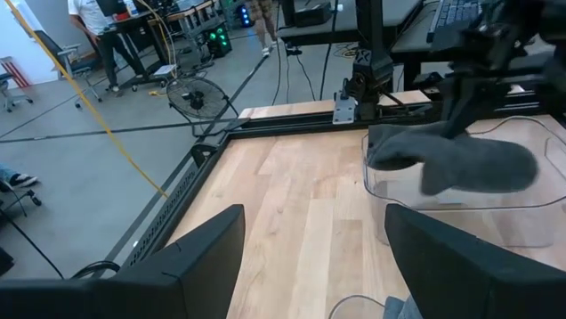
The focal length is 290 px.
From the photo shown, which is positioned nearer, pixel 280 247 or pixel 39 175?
pixel 280 247

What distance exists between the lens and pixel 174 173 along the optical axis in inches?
95.09

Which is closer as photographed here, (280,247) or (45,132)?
(280,247)

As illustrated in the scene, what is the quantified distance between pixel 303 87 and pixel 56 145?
3094 mm

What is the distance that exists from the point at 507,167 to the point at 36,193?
136.18 inches

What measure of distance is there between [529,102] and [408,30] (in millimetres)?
524

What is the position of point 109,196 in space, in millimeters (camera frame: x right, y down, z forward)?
(-1411, 302, 2340)

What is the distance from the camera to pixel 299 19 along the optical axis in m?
1.070

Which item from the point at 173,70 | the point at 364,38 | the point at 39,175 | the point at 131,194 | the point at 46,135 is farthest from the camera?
the point at 173,70

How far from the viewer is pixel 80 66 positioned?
484.7 centimetres

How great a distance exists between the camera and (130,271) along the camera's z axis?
60 millimetres

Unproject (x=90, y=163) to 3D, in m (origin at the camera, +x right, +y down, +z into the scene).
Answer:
(-1.950, 0.041, 2.906)

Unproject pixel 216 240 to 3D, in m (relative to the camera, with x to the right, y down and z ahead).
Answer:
(-0.018, 0.021, 0.076)

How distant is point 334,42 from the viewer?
3.394 ft

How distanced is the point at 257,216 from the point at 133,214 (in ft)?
6.168

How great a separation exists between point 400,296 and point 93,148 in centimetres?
363.5

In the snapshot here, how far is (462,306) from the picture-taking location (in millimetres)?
65

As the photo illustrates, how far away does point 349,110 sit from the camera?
73.1 centimetres

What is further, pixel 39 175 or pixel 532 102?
pixel 39 175

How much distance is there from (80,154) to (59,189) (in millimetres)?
641

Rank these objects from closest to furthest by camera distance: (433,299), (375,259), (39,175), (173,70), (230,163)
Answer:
(433,299) < (375,259) < (230,163) < (39,175) < (173,70)

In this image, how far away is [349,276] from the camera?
399mm

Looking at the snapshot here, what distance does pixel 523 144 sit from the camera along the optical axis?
20.91 inches
